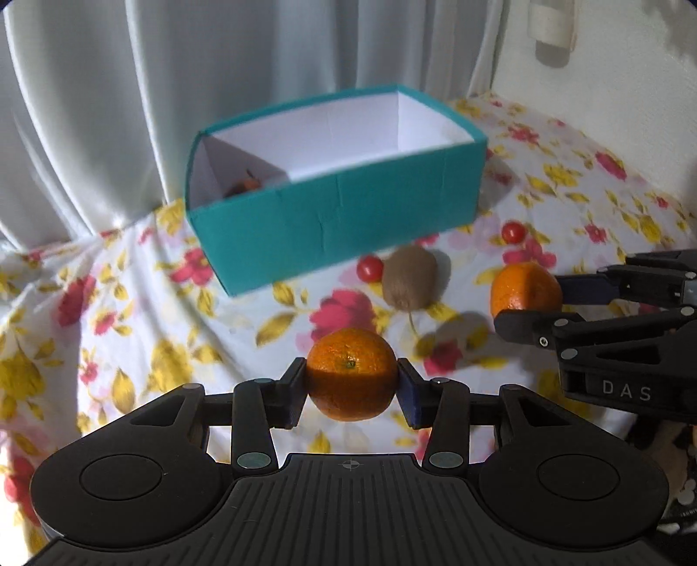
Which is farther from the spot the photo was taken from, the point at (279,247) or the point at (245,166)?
the point at (245,166)
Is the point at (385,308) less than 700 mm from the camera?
yes
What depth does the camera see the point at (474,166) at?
291 mm
